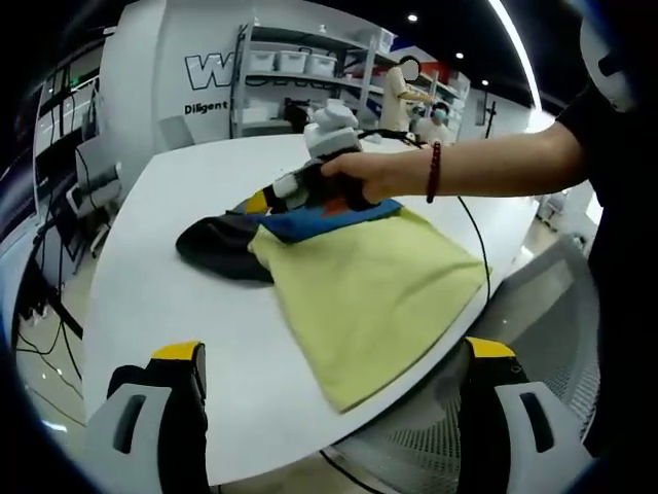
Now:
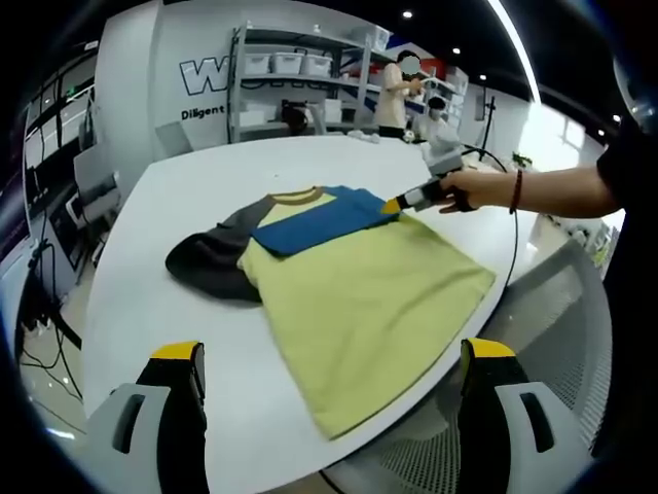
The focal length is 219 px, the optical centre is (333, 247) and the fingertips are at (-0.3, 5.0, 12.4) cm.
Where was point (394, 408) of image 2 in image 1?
[398, 384]
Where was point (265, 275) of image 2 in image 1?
[275, 259]
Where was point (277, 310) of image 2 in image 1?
[287, 291]
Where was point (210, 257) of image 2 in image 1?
[220, 240]
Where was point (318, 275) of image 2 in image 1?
[325, 260]
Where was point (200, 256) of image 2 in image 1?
[211, 239]
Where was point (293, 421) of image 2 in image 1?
[304, 395]
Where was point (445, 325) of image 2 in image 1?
[444, 310]
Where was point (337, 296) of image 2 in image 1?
[344, 280]
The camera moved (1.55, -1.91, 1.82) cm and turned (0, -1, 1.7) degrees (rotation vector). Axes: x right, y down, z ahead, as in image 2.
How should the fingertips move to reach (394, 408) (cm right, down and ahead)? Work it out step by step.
In image 1: (398, 384)
Lens distortion: too large to triangulate
Depth by eye ≈ 16.5 cm
Right of the camera ≈ 5.9 cm
Down from the camera ≈ 15.6 cm
From the fingertips = (right, down, depth) - fingertips = (5.9, 15.6, 16.5) - (-0.3, 5.0, 12.4) = (6.2, 10.6, 4.1) cm
Between the fingers? no
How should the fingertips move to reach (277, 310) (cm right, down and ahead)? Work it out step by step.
In image 1: (287, 291)
Lens distortion: too large to triangulate
Depth by eye ≈ 23.9 cm
Right of the camera ≈ -6.5 cm
Down from the camera ≈ 7.2 cm
From the fingertips = (right, down, depth) - fingertips = (-6.5, 7.2, 23.9) - (-0.3, 5.0, 12.4) = (-6.2, 2.2, 11.5) cm
Between the fingers? no
